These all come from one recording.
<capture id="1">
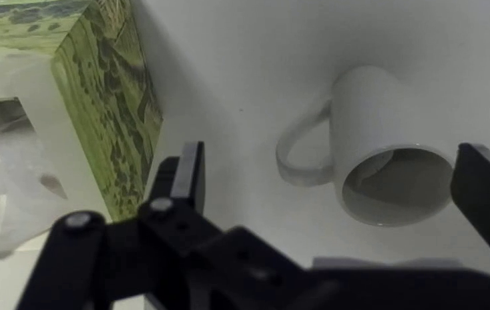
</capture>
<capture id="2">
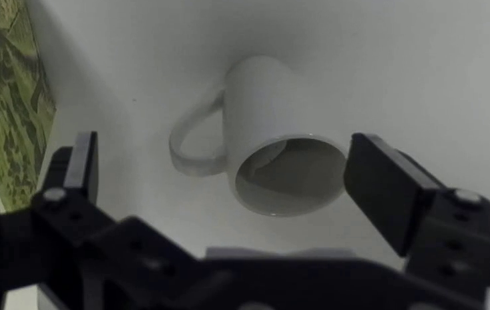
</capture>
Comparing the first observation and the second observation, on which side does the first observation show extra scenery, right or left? left
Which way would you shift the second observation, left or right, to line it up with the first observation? right
